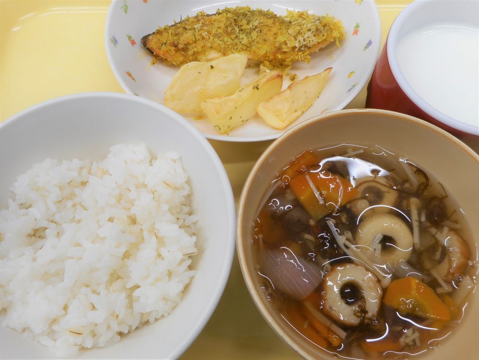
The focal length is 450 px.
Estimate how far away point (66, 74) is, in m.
0.264
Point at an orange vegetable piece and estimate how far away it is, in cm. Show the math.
Pixel: (322, 192)
Edges: (291, 189), (355, 195)
Apparent size = √((355 - 291)² + (195 - 189)²) = 64 px
Real size ≈ 2.9 cm
Depth = focal length · real size / apparent size = 450 · 2.9 / 64 = 20.4 cm
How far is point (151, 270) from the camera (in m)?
0.182
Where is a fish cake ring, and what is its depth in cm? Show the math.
Pixel: (351, 294)
Edges: (334, 266), (368, 322)
Apparent size = √((368 - 334)² + (322 - 266)²) = 66 px
Real size ≈ 2.7 cm
Depth = focal length · real size / apparent size = 450 · 2.7 / 66 = 18.4 cm
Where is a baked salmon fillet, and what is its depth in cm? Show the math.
Pixel: (245, 36)
Edges: (141, 41), (344, 32)
Apparent size = √((344 - 141)² + (41 - 32)²) = 203 px
Real size ≈ 11.7 cm
Depth = focal length · real size / apparent size = 450 · 11.7 / 203 = 25.9 cm
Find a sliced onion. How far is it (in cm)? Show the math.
Pixel: (290, 272)
Edges: (261, 255), (315, 287)
Apparent size = √((315 - 261)² + (287 - 255)²) = 63 px
Real size ≈ 2.7 cm
Depth = focal length · real size / apparent size = 450 · 2.7 / 63 = 19.3 cm
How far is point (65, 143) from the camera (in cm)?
20.3
